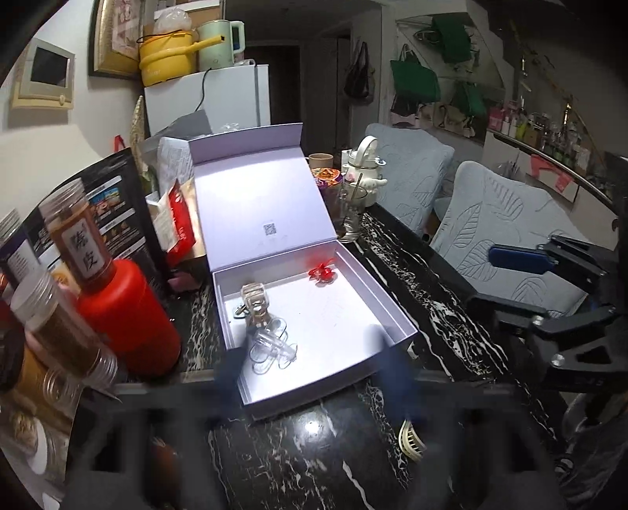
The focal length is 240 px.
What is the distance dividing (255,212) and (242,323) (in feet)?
0.608

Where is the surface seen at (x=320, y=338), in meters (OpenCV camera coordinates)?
(0.011, 0.104, 0.332)

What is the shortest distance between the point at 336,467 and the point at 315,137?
3.775 m

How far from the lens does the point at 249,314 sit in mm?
358

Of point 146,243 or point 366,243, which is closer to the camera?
point 146,243

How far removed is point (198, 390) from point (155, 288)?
0.343 m

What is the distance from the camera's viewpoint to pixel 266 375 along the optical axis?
28.6 cm

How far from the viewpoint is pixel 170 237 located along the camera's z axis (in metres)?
0.354

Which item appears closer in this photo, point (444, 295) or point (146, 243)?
point (146, 243)

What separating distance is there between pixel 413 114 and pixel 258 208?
183.8 cm

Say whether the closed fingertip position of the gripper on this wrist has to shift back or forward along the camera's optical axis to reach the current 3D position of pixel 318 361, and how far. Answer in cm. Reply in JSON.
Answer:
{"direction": "forward", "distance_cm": 17.3}

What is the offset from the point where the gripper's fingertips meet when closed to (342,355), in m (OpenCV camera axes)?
(0.041, 0.087, 0.180)

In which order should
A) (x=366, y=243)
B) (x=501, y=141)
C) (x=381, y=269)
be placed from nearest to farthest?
1. (x=381, y=269)
2. (x=366, y=243)
3. (x=501, y=141)

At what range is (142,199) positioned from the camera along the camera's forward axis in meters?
0.280

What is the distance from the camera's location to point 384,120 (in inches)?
64.11

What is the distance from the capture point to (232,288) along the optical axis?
38.7cm

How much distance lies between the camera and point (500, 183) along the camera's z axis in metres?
0.425

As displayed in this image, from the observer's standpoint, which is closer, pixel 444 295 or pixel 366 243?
pixel 444 295

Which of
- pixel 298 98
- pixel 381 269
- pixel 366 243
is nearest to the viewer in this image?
pixel 381 269

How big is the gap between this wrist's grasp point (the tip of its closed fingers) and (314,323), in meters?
0.227

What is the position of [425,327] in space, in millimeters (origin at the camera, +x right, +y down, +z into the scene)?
(178, 98, 342)

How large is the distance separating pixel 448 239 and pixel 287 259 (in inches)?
16.36

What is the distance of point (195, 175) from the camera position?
388mm

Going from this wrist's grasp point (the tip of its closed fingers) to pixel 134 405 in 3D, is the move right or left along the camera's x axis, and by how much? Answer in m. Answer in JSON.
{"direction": "left", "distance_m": 0.060}

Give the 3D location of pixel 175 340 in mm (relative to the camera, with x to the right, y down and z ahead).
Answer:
(-197, 107, 294)

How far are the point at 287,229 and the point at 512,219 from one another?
501mm

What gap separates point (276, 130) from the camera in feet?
1.348
